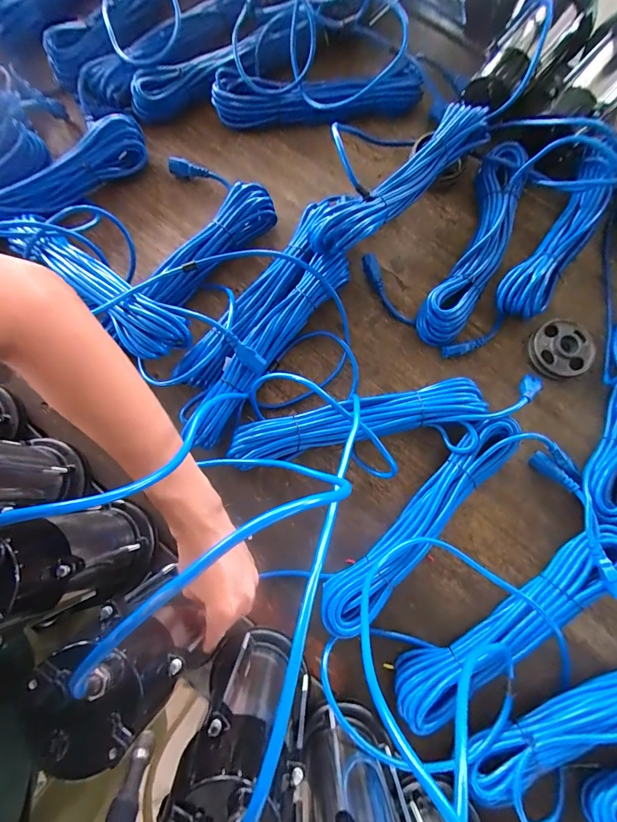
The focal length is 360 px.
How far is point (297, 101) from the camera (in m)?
0.581
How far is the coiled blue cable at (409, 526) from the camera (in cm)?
47.1
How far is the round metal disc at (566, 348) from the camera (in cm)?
53.6
